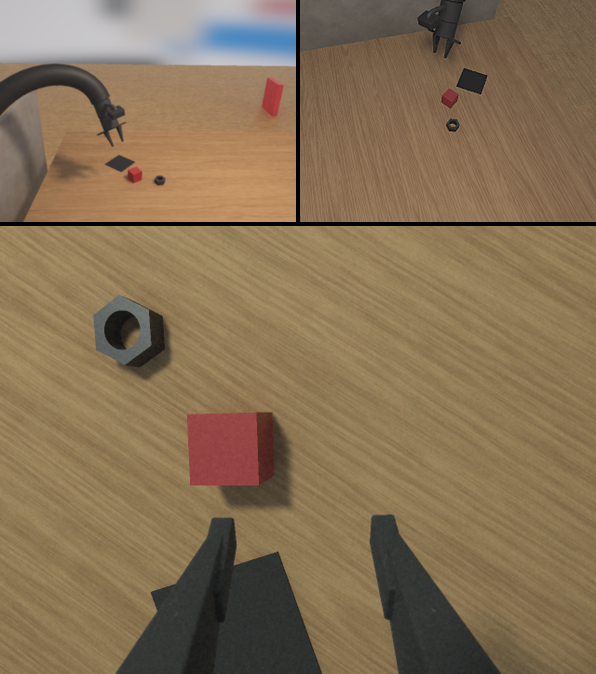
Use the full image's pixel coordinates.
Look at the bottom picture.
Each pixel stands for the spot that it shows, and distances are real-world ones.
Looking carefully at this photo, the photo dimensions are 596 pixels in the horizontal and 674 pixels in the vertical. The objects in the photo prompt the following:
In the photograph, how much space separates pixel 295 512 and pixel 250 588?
6.1 centimetres

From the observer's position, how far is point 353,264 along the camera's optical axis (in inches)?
12.11

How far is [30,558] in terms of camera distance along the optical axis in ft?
1.190

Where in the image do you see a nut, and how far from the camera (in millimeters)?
(113, 324), 326 millimeters

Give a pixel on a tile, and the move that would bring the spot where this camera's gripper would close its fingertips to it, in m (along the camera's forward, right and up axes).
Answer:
[260, 623], offset (0.196, -0.027, -0.095)

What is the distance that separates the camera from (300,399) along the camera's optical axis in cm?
32.0

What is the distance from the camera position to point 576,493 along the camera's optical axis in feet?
0.973

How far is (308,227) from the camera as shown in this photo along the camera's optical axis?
1.018 feet

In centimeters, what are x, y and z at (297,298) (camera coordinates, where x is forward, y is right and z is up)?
(31.5, 0.0, 9.7)

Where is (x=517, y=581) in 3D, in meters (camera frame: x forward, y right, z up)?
(0.307, 0.137, -0.082)

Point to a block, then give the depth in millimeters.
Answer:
[230,448], 286 millimeters

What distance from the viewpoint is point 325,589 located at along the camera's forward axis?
0.327 metres

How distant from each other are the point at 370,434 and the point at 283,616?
0.136 m

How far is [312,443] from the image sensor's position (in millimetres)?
321

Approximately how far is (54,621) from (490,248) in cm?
39.1

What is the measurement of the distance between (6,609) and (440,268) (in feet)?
1.280

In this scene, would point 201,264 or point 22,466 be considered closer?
point 201,264

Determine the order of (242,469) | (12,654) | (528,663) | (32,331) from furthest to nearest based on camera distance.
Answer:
(12,654) → (32,331) → (528,663) → (242,469)

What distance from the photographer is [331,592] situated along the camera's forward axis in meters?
0.327

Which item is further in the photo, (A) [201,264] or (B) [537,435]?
(A) [201,264]
